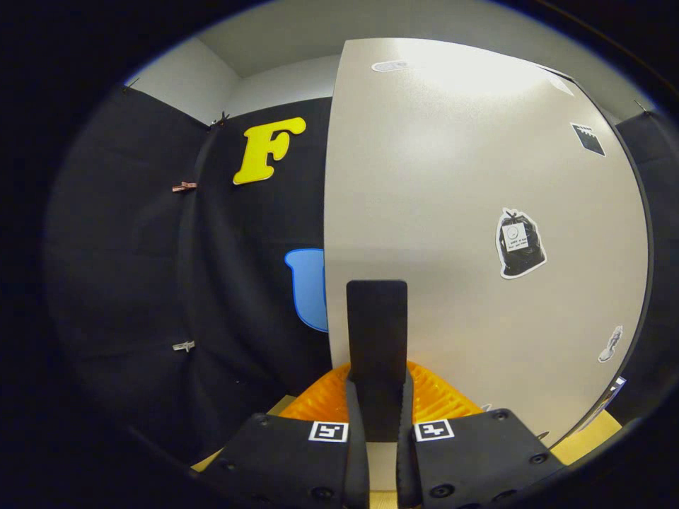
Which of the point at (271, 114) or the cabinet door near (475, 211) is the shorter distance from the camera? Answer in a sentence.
It looks like the cabinet door near (475, 211) is nearer.
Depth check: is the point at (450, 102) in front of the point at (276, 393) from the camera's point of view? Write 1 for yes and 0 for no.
1
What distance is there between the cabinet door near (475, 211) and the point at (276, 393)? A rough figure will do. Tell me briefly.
Roughly 914 millimeters in a straight line.
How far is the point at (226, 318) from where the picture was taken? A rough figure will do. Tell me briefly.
About 695 millimeters from the camera.
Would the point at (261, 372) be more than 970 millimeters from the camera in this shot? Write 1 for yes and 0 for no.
0
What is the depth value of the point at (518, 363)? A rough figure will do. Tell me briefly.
116 millimeters.
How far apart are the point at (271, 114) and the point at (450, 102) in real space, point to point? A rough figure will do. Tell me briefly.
Somewhere around 844 millimeters.
